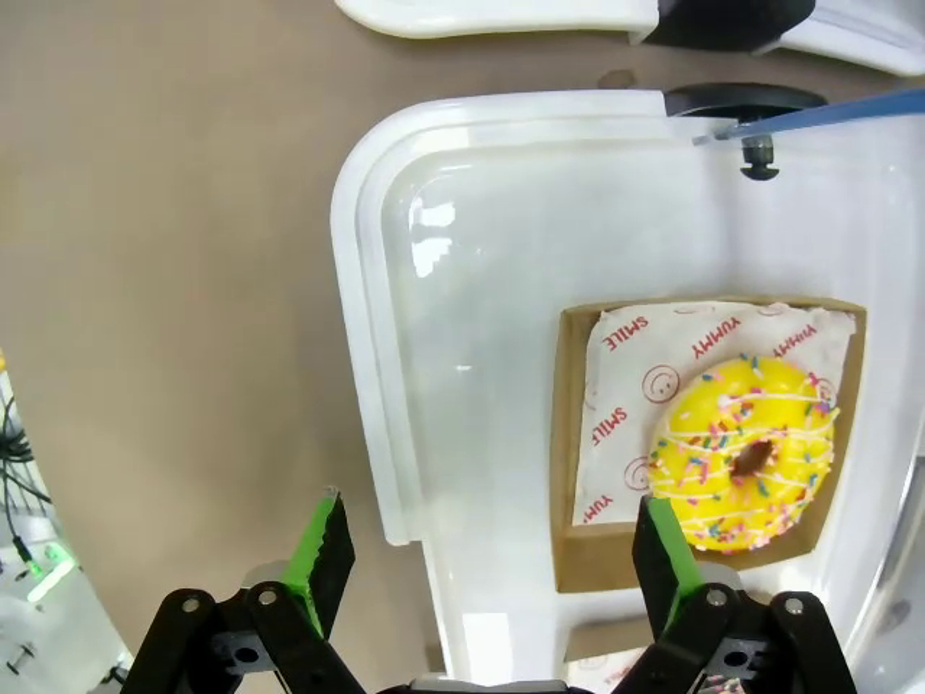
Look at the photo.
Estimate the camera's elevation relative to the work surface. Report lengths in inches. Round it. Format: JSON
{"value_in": 9}
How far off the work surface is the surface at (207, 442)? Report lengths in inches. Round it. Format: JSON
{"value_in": 0}
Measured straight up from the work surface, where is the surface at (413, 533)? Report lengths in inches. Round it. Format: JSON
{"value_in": 1}
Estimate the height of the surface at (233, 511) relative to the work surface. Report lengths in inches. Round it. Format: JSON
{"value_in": 0}
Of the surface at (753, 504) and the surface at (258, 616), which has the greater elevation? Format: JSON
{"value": "surface at (258, 616)"}
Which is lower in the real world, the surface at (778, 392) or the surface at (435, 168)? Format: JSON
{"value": "surface at (435, 168)"}
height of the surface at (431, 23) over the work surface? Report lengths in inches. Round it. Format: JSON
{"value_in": 1}
